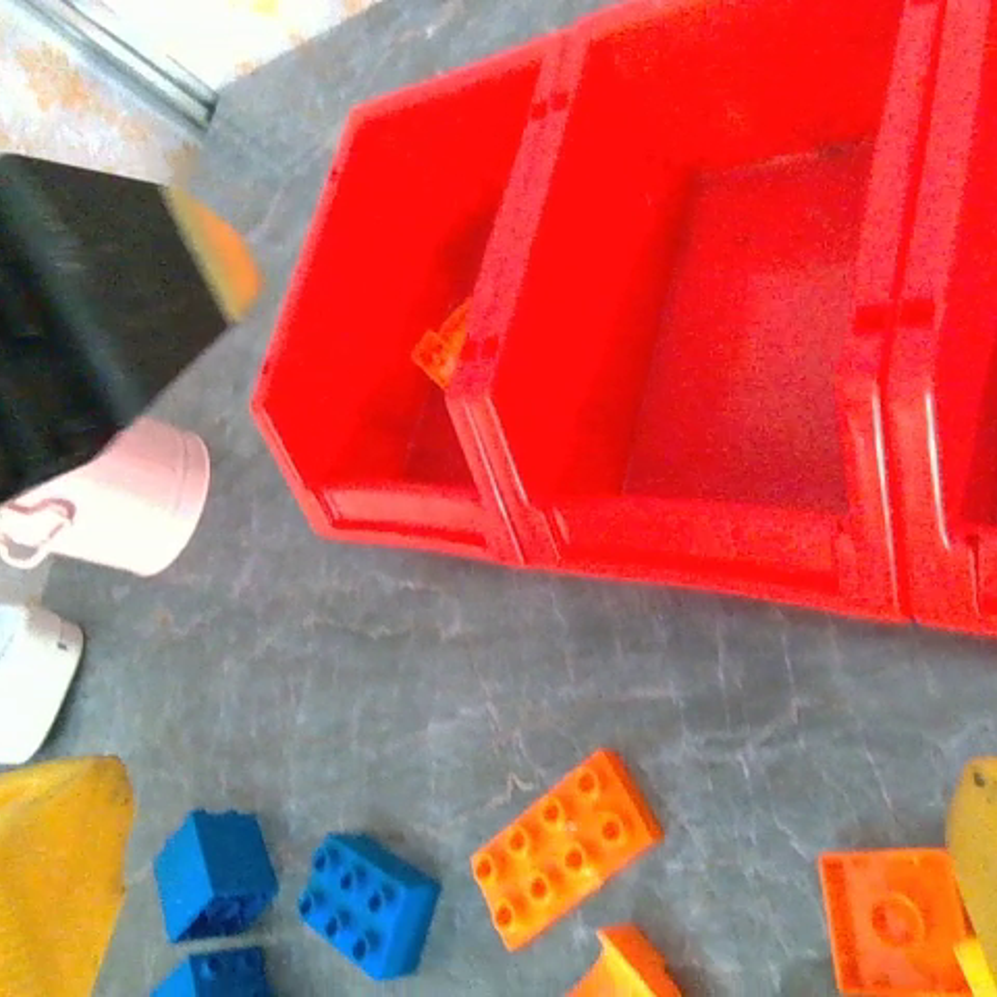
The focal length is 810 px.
The arm brings its fingertips to the orange brick near (630, 966) by translating the gripper 0.02 m to the right, 0.14 m down and 0.07 m forward.
The horizontal and vertical correction to target the orange lego near (588, 825) is 0.01 m to the right and 0.13 m down.
The orange lego near (588, 825) lies at roughly 0.25 m from the camera.
